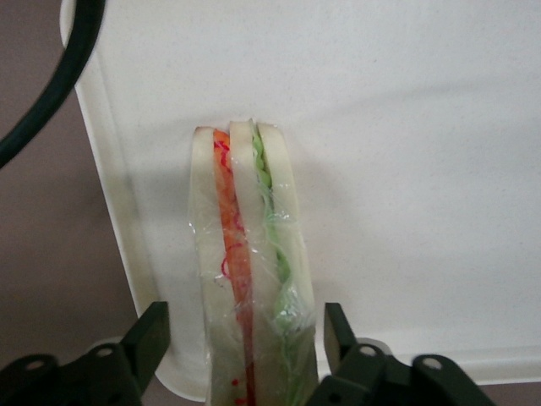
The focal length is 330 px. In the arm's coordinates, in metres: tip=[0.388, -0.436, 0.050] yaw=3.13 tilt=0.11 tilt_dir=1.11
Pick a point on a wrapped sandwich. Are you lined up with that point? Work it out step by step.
Wrapped sandwich: pixel (249, 271)
Where the gripper would land: (248, 312)
Offset right in the picture ≈ 0.003 m
Offset up in the picture ≈ 0.027 m
Picture right, in the arm's axes = (cos(yaw), sin(yaw)) = (cos(3.13), sin(3.13)) = (-1.000, 0.012)
Picture up, in the arm's axes = (-sin(yaw), cos(yaw)) = (-0.012, -1.000)
Move = offset right × picture right + offset up × picture up = 0.003 × (-1.000, 0.012) + 0.027 × (-0.012, -1.000) = (-0.003, -0.027) m
Target = tip + move = (0.388, -0.436) + (-0.003, -0.027) = (0.385, -0.463) m
Length of the move = √((-0.003)² + (-0.027)²) = 0.027 m
Lined up (within 0.02 m)? 0.027 ≥ 0.02, so no
